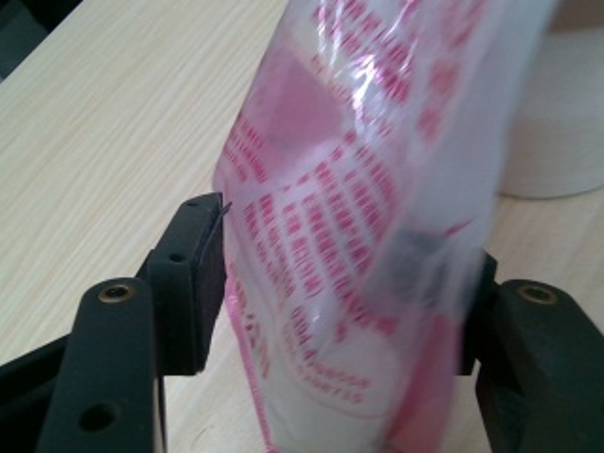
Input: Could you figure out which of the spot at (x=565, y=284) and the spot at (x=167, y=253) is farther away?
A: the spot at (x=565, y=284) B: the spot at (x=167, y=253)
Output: A
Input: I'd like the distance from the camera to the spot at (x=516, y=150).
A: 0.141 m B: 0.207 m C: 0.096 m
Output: A
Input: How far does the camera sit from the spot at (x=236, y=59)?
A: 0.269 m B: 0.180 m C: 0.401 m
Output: A
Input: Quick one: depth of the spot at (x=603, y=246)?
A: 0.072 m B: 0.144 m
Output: B
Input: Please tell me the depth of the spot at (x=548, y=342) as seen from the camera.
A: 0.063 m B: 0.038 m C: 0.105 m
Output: A
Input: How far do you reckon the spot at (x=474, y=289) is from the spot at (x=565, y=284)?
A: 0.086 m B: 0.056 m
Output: A
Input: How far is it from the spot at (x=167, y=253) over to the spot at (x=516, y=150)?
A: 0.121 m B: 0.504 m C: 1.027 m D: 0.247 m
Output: A
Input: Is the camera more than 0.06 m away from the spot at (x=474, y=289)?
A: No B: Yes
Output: B
